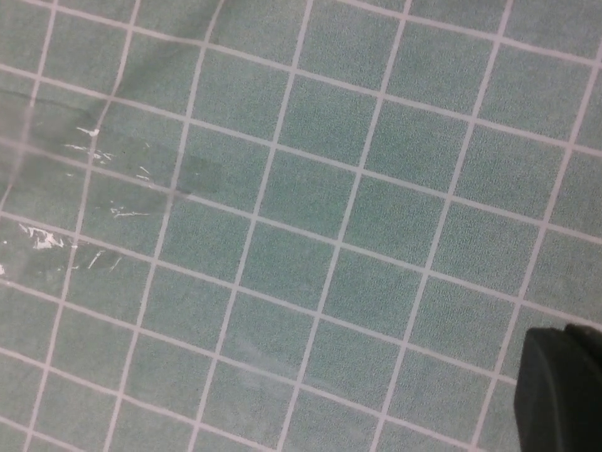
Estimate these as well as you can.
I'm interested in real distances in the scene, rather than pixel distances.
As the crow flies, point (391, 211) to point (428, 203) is 2.0cm.
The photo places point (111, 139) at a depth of 33.4cm.
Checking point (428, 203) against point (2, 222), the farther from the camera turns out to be point (2, 222).
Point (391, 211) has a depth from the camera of 29.7cm.
